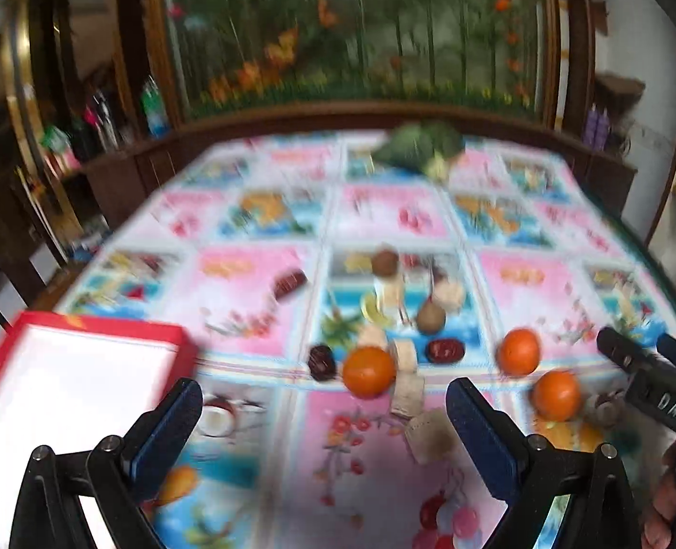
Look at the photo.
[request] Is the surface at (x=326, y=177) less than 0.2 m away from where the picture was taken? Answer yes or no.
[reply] No
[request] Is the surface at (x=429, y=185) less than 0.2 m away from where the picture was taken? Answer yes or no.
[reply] No
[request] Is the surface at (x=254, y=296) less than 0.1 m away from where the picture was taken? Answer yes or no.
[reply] No
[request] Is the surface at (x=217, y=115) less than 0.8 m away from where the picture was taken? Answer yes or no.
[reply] No
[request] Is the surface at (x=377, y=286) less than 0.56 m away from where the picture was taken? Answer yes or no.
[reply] Yes
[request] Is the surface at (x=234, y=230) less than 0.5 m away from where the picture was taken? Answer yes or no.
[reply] Yes
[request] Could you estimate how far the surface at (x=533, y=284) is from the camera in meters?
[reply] Approximately 0.246 m
